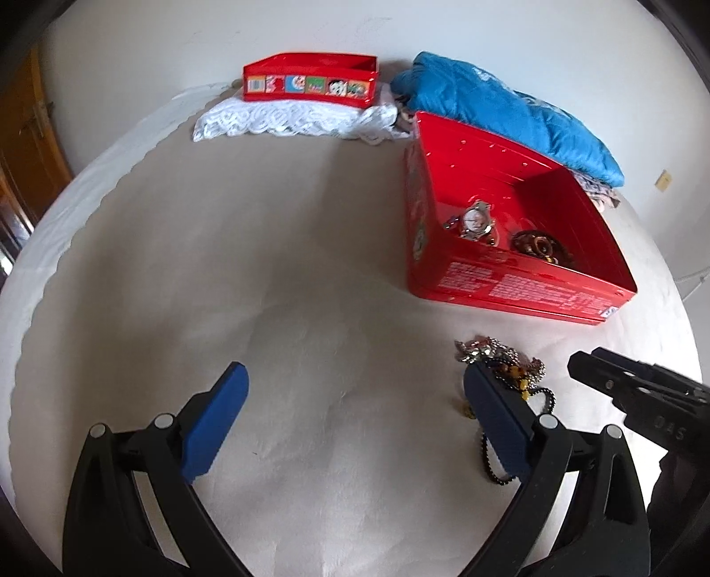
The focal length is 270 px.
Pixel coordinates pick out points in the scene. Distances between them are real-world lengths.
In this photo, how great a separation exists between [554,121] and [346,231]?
43.4 centimetres

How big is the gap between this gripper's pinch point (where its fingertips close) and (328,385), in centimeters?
4.4

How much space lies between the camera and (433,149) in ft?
1.038

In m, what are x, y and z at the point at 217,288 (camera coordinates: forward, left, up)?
(0.189, 0.107, 0.003)

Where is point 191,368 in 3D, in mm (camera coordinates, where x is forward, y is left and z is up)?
(154, 112, -51)

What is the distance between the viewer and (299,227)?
23.2 centimetres

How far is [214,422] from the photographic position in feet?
0.248

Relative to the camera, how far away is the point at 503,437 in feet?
0.235

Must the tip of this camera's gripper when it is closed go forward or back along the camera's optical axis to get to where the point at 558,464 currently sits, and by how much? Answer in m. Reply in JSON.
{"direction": "back", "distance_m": 0.085}

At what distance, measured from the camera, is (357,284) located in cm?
20.7

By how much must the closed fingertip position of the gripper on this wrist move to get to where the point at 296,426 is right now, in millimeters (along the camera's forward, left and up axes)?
(16, 36, -45)

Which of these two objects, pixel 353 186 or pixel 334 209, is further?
pixel 353 186

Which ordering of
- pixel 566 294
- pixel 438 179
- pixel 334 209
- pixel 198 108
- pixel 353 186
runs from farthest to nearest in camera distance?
1. pixel 198 108
2. pixel 438 179
3. pixel 353 186
4. pixel 334 209
5. pixel 566 294

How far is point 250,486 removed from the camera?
0.121 meters

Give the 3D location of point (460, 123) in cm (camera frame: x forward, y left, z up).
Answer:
(27.6, -13.0, 21.2)

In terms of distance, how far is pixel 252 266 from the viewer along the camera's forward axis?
0.668ft

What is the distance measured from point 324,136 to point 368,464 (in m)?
0.378

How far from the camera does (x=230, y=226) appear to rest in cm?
22.5

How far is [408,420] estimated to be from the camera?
0.511ft

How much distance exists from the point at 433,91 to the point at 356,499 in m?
0.467

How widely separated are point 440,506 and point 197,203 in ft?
1.091

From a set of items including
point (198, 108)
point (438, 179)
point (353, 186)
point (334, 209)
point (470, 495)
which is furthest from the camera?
point (198, 108)

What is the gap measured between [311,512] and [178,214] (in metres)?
0.281

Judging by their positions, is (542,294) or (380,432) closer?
(380,432)

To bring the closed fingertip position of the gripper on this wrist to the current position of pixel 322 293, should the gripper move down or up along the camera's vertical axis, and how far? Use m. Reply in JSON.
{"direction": "up", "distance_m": 0.034}

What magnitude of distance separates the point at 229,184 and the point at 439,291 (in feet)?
0.791

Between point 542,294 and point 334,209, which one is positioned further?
point 334,209
